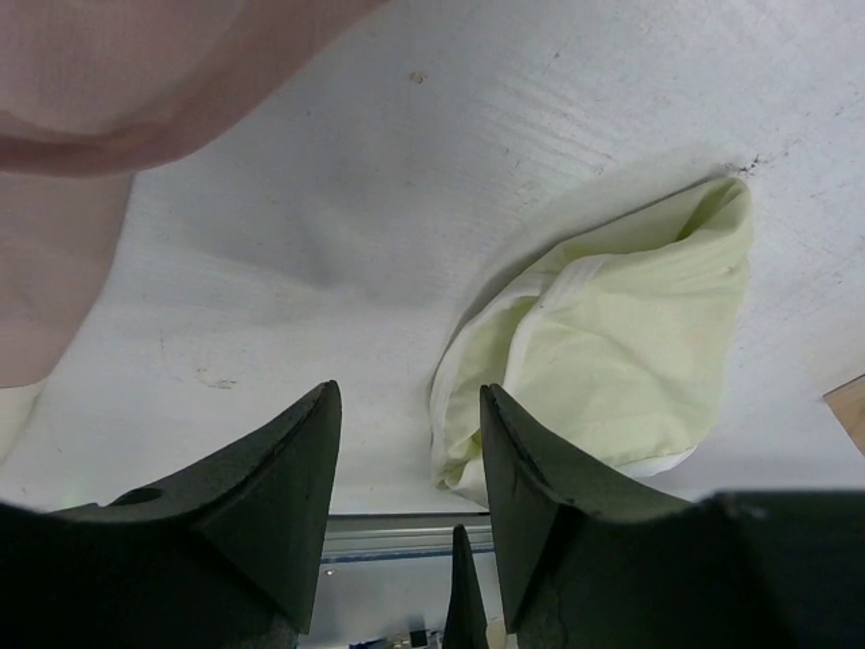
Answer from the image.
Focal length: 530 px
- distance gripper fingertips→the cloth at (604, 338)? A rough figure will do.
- 9 centimeters
